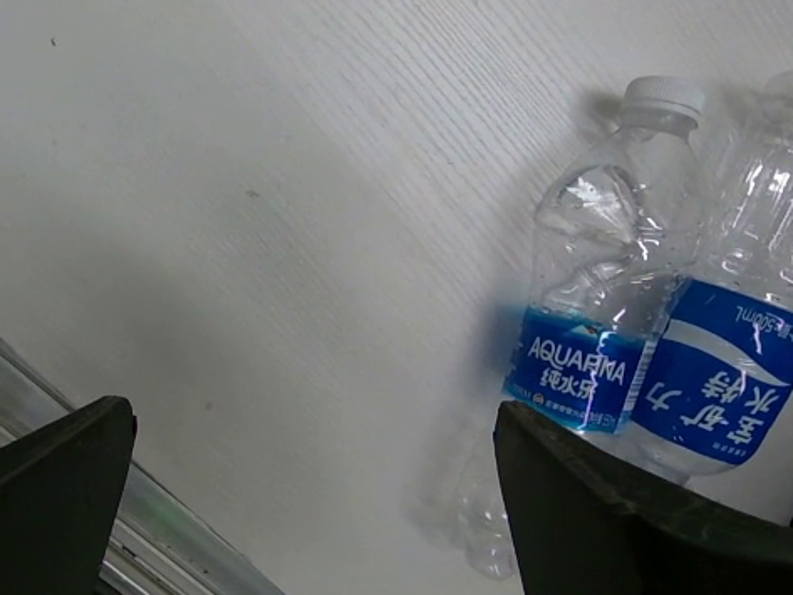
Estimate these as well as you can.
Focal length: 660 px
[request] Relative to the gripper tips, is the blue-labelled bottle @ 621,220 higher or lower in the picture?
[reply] Higher.
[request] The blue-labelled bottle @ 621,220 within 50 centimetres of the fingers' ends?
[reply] Yes.
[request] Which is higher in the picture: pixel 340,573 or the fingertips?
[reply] The fingertips.
